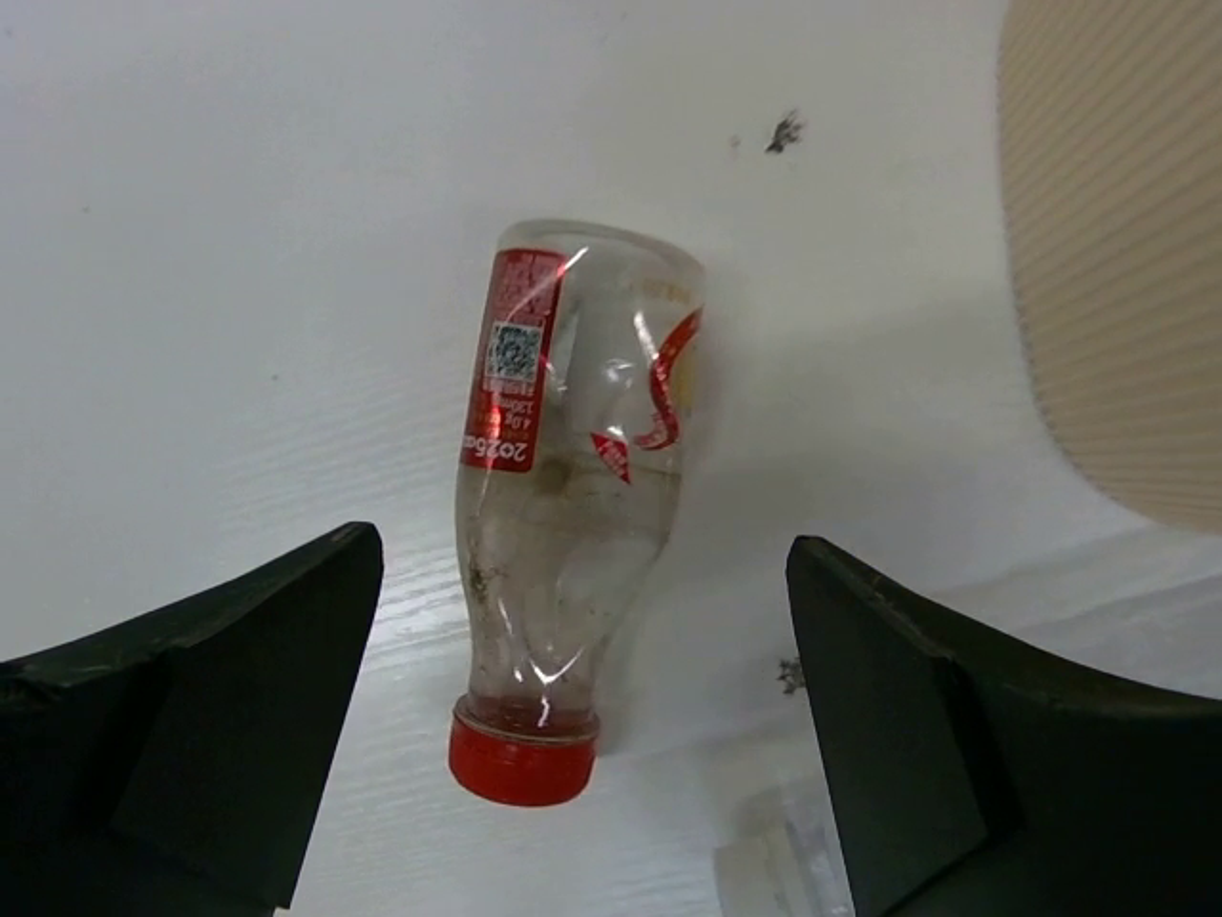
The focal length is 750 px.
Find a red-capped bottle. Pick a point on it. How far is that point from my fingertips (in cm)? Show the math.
Where the fingertips would meet: pixel (580, 549), depth ≈ 14.9 cm
Red-capped bottle: pixel (583, 440), depth ≈ 18.7 cm
Forward = object depth - fingertip depth = 18.7 - 14.9 = 3.8 cm
Right of the fingertips ≈ -0.1 cm
Down from the fingertips ≈ -2.3 cm
Straight-line distance = √(forward² + right² + down²) = √(3.8² + (-0.1)² + (-2.3)²) = 4.4 cm
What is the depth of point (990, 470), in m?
0.224
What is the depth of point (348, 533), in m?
0.138
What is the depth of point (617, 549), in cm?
19.1
